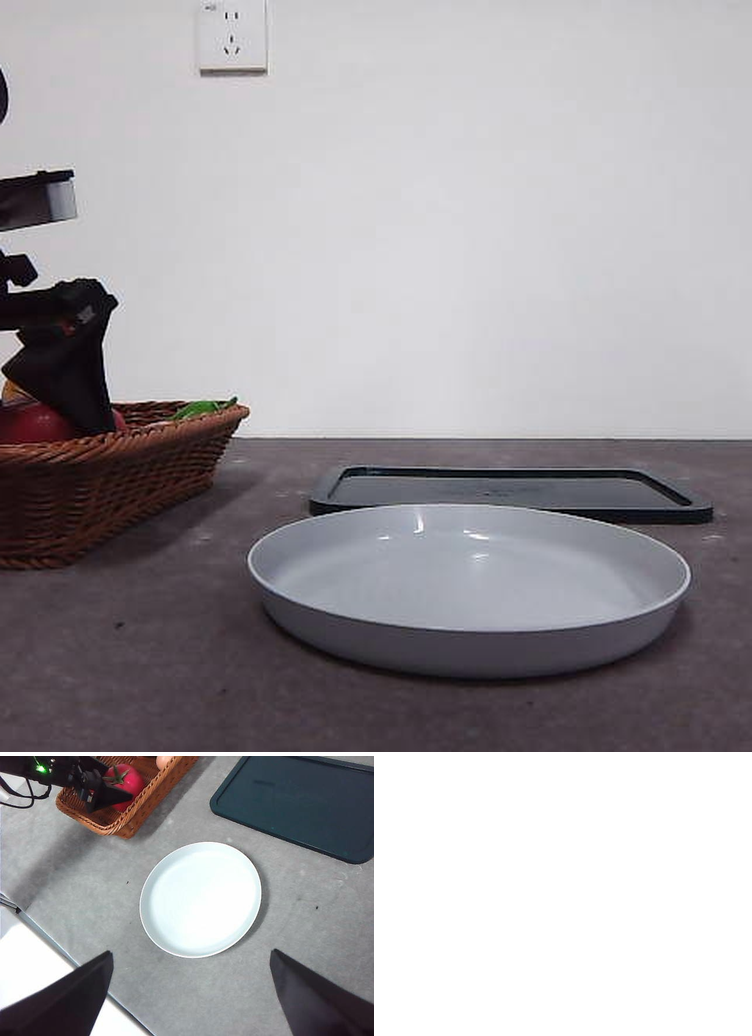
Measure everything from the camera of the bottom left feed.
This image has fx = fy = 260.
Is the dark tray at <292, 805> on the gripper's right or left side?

Right

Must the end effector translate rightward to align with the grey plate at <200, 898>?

Yes

